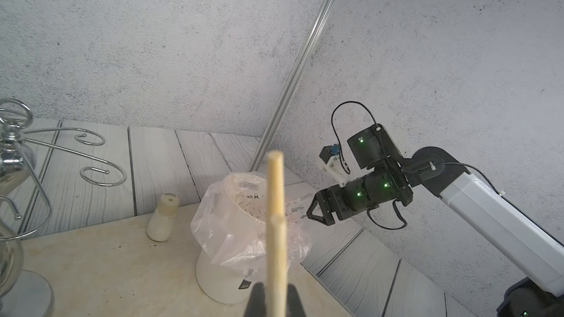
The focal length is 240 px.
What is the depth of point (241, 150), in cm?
90.8
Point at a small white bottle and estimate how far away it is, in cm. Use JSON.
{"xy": [163, 216], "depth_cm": 61.3}
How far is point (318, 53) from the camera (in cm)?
85.4
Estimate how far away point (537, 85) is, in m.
0.544
